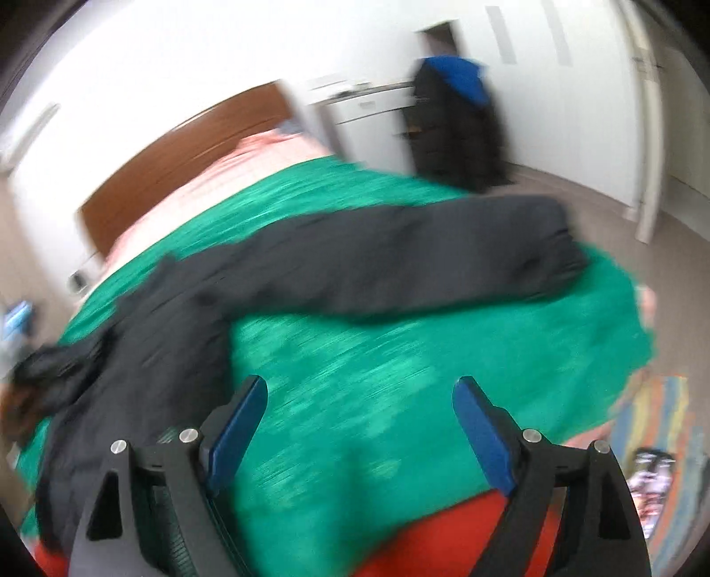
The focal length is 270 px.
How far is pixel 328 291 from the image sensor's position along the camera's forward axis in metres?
0.246

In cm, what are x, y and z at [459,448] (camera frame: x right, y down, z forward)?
(5.9, 8.5, 13.5)

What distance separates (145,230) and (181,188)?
1.150 feet

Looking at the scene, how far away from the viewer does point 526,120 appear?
4.175 feet

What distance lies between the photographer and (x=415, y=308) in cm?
21.4

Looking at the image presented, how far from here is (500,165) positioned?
1435 millimetres

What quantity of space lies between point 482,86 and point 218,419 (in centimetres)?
185.8

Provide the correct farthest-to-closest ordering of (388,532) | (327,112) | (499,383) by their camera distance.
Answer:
(327,112), (499,383), (388,532)

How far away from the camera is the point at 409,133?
155.6 centimetres

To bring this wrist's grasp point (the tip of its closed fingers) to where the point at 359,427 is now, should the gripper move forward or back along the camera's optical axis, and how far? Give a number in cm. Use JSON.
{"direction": "forward", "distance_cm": 4.0}

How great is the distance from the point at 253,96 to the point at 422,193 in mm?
1711

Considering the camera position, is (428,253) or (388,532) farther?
(428,253)

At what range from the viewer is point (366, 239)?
26.1 cm

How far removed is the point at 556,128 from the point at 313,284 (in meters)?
1.903

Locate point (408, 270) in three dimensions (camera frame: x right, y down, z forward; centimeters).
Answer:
(4.3, -2.8, 23.0)

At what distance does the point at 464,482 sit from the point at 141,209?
83.79 inches

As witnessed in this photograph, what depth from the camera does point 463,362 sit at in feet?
0.574

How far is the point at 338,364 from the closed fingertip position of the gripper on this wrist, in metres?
0.087

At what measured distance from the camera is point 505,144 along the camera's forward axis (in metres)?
1.557

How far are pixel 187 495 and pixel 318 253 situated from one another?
0.840ft

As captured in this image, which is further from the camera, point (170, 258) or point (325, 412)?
point (170, 258)

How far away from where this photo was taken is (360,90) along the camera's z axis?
1.488 metres

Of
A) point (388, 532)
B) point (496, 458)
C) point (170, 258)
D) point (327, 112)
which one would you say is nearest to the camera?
point (496, 458)

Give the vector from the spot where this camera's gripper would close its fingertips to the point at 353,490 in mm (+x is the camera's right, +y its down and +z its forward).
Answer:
(-4, 77, 8)

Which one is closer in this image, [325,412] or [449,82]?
[325,412]

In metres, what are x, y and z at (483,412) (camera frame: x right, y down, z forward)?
(0.042, 0.037, 0.080)

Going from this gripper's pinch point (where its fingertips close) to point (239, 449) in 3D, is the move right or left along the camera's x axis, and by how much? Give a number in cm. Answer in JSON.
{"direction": "left", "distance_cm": 4.0}
